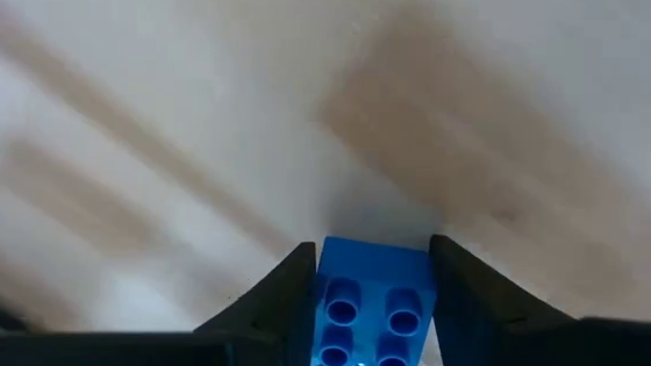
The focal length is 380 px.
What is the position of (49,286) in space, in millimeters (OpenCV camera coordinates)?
(-93, 35, 125)

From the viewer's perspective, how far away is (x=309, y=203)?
0.357 ft

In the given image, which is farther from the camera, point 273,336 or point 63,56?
point 63,56

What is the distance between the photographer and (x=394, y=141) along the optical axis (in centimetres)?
9.9

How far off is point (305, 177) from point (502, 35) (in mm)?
59

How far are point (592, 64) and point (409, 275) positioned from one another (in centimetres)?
6.5

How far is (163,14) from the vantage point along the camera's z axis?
9.2 cm

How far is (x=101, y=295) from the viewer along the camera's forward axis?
0.125m

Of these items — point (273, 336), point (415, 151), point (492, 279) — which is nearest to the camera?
point (273, 336)

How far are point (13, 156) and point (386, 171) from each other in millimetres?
112

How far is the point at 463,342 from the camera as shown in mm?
70

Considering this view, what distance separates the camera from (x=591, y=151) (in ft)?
0.307

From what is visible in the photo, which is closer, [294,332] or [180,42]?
[294,332]

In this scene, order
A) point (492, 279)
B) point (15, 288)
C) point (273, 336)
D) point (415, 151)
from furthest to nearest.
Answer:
point (15, 288)
point (415, 151)
point (492, 279)
point (273, 336)

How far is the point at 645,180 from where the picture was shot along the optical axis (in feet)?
0.311

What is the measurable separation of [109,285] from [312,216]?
0.243ft

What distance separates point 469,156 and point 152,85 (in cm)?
8.5

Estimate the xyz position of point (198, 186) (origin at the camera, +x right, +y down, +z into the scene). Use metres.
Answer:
(-0.037, 0.001, 0.111)

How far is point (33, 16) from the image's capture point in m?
0.096

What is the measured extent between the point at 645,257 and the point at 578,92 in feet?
0.176

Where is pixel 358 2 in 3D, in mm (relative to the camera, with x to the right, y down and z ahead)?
(8, -41, 87)

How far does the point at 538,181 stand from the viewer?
98 mm

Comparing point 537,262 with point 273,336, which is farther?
point 537,262
